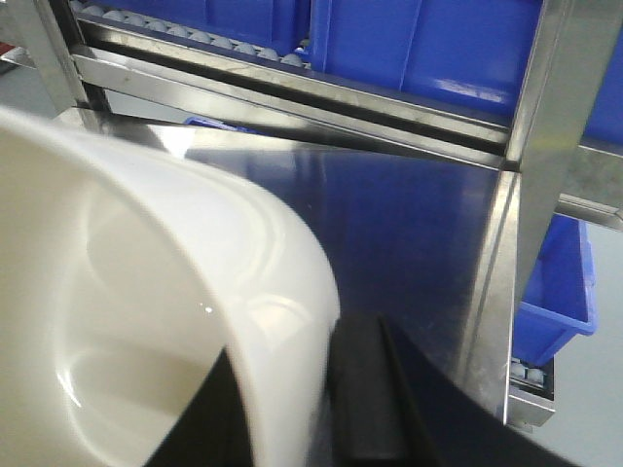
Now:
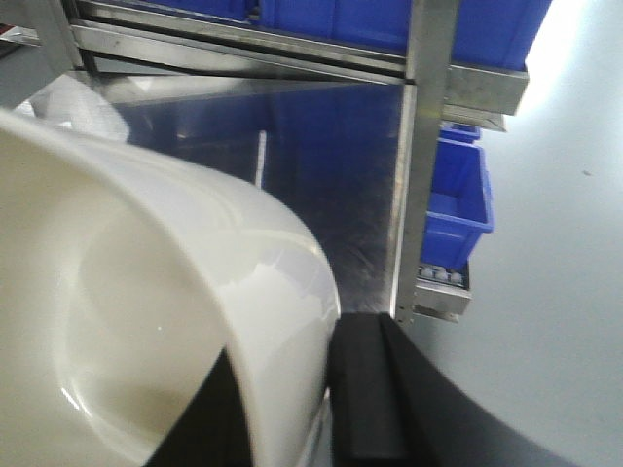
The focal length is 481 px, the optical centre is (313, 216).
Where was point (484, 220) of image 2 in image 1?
[583, 318]
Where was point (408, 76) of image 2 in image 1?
[509, 156]
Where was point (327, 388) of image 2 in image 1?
moved
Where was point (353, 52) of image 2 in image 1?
[432, 112]
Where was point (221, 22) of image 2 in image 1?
[258, 62]
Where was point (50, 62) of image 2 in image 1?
[50, 96]
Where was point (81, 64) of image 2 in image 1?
[85, 100]
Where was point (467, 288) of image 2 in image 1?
[551, 395]
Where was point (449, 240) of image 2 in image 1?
[532, 333]
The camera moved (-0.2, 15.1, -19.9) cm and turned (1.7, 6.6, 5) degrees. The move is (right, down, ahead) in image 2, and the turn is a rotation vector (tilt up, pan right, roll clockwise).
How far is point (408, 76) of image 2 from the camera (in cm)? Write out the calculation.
In image 1: (509, 156)
Lens distortion: small
With the camera's turn undone = (509, 156) rotated by (-1.7, -6.6, -5) degrees = (441, 159)
Parallax in y = 159 - 76 = 83 px
Pixels from centre = 159 - 216 = -57 px
Depth = (focal length * move down - pixels from centre * move ahead) / parallax = (481 * 15.1 - (-57) * (-19.9)) / 83 = (7263.1 - 1134.3) / 83 = 6128.8 / 83 = 73.8 cm
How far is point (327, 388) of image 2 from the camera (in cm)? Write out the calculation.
In image 1: it moved, so can't triangulate
Estimated depth ≈ 10.2 cm
